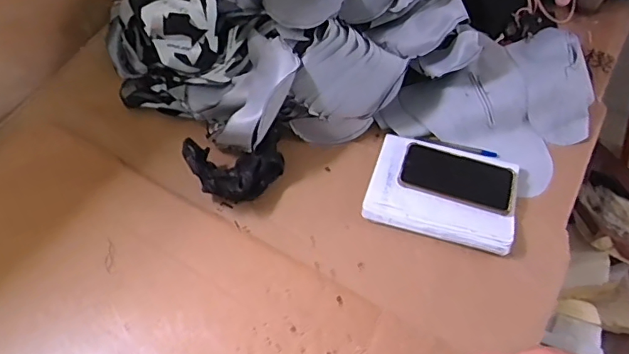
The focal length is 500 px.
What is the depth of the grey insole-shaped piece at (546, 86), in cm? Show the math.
Edges: (540, 31), (575, 144)
Real size across the line of sight: about 19.8 cm
Apparent size = sqrt((575 - 540)^2 + (144 - 31)^2) = 118 px
Depth = focal length * real size / apparent size = 500 * 19.8 / 118 = 83.9 cm
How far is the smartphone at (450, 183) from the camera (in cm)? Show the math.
Edges: (402, 161), (513, 193)
Real size across the line of sight: about 16.8 cm
Apparent size = sqrt((513 - 402)^2 + (193 - 161)^2) = 116 px
Depth = focal length * real size / apparent size = 500 * 16.8 / 116 = 72.4 cm
